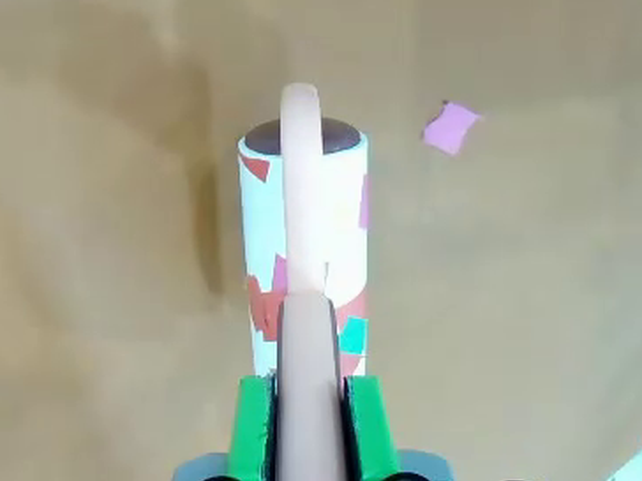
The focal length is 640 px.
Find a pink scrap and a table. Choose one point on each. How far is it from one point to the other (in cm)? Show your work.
Pink scrap: at (450, 127), depth ≈ 32.4 cm
Table: at (7, 252), depth ≈ 22.5 cm
Difference across the image ≈ 19.9 cm
Depth difference = 32.4 - 22.5 = 9.9 cm
Distance = √(difference across the image² + depth difference²) = √(19.9² + 9.9²) = 22.2 cm
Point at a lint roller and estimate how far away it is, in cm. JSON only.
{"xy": [306, 226], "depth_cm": 16.8}
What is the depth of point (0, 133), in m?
0.208
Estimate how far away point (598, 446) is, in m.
0.615
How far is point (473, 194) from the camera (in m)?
0.352
